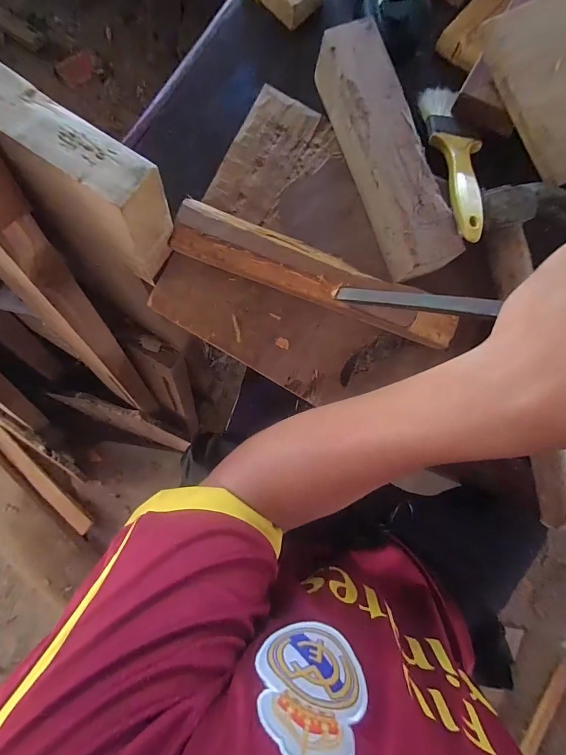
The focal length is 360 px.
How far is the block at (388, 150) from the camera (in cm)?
28.5
